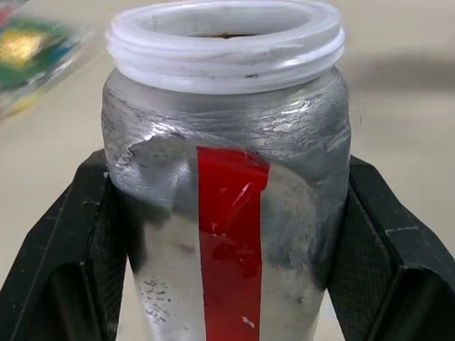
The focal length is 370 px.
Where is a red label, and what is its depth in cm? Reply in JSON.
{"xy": [231, 217], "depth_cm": 6.1}
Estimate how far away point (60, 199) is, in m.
0.070
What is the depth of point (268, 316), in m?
0.073
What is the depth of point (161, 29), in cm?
7.9
